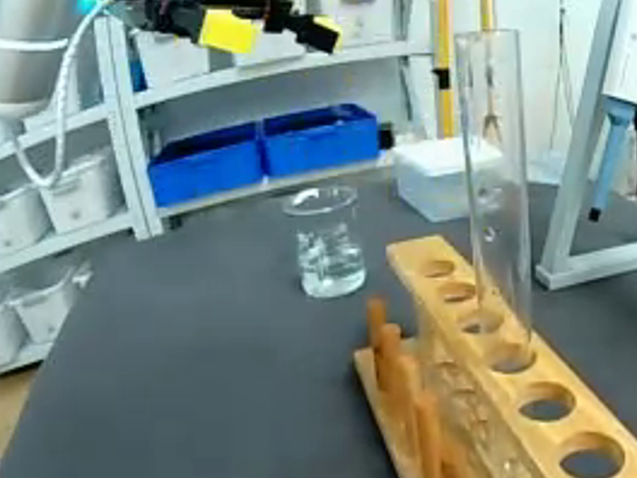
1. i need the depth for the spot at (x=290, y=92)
Roughly 232 cm.
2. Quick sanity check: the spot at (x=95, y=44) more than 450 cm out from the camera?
nope
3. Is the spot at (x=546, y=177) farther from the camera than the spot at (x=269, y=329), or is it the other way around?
The spot at (x=546, y=177), by depth.
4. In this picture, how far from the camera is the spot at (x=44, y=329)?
About 197 cm.
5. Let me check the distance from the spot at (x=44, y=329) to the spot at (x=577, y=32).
That's roughly 293 cm.
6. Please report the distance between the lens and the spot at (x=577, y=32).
Roughly 232 cm.
